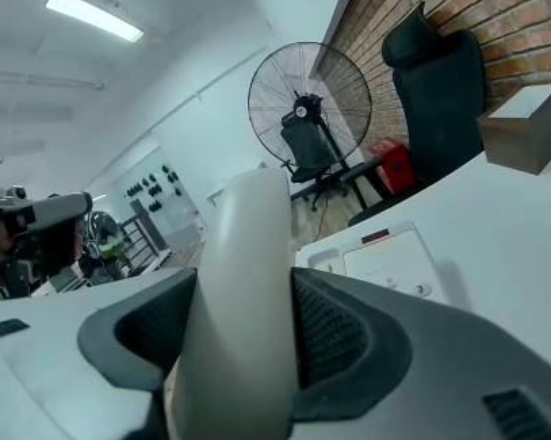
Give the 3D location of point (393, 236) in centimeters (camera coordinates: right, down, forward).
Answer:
(15.4, 2.6, 26.3)

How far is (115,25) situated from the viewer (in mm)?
1061

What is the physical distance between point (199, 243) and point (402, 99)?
3.578 meters

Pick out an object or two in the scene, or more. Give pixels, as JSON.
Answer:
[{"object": "cream telephone handset", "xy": [245, 236]}]

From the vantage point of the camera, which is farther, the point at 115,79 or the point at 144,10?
the point at 115,79

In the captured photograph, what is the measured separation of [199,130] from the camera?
2697mm

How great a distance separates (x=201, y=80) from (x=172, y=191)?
12.144 feet

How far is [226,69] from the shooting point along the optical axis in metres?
2.253

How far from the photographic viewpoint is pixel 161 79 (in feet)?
7.652

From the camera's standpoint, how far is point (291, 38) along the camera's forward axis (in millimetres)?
1633

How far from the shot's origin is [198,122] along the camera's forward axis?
264.2 centimetres

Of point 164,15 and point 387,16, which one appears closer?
point 387,16

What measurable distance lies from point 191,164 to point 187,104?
93.4 centimetres

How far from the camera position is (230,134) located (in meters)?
2.694

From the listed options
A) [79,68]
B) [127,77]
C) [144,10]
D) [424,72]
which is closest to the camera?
[424,72]

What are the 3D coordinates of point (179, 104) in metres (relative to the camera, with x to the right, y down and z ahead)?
(-1.415, -1.681, 2.513)

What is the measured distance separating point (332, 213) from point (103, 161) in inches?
163.85

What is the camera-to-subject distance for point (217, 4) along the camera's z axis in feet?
5.883
